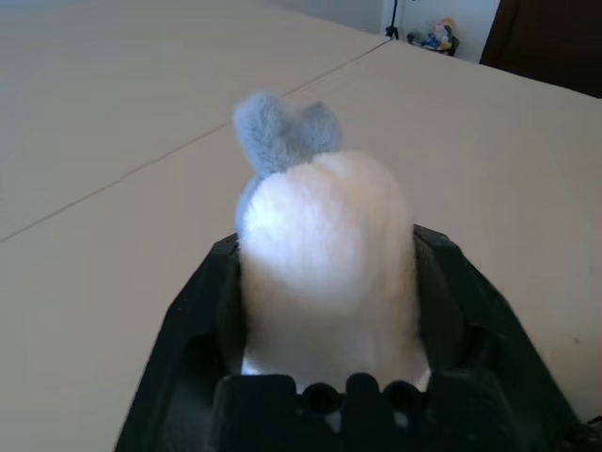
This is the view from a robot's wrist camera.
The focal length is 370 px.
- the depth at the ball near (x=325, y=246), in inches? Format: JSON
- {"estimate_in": 3.8}
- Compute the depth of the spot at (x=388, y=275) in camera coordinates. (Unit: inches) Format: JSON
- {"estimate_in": 4.0}
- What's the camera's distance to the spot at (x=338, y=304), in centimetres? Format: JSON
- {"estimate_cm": 9.9}
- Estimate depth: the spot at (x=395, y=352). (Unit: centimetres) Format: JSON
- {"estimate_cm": 10.3}
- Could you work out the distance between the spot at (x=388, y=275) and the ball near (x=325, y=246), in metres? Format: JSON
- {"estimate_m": 0.020}
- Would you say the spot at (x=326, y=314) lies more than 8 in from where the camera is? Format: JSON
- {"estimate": false}
